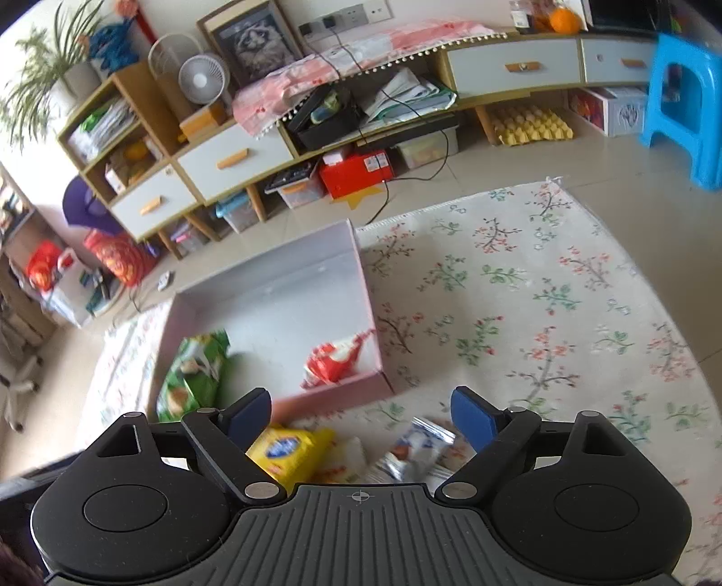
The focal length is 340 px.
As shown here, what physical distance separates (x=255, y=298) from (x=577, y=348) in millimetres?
355

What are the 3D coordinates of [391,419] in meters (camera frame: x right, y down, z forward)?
(0.023, 0.086, 0.259)

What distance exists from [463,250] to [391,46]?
81.8cm

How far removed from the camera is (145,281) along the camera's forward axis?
4.357ft

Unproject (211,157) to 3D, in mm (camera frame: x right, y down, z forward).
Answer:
(-493, -503, 942)

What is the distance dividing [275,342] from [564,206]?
1.189 feet

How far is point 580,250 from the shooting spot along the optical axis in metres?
0.284

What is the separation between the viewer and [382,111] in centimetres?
88.6

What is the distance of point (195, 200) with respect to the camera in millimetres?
1062

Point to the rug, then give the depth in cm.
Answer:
[542, 293], 27.5 cm

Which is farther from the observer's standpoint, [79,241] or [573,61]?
[79,241]

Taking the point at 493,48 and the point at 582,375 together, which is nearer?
the point at 582,375

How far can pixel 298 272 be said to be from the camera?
0.402m

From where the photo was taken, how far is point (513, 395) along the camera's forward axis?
233 millimetres

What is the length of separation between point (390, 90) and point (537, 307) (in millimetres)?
892

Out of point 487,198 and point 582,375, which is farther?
point 487,198

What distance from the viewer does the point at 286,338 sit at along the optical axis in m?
0.348

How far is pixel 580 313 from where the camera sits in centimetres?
24.8
